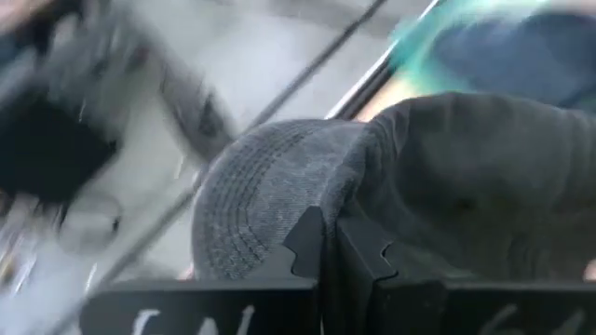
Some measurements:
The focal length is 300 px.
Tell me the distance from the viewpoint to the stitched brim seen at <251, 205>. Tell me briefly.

The distance from the camera to the stitched brim seen at <251, 205> is 12.9 cm.

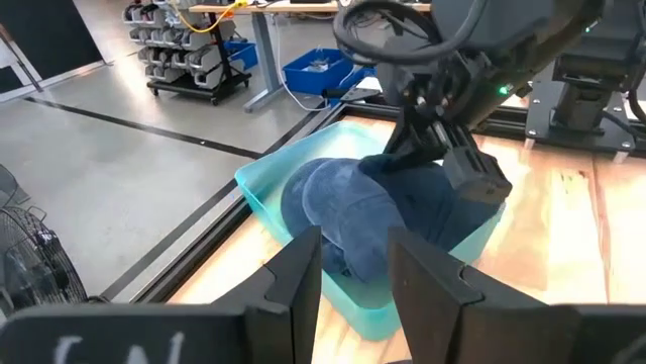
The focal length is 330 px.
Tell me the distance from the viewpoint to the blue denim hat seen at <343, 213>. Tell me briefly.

The distance from the camera to the blue denim hat seen at <343, 213> is 29.5 cm.

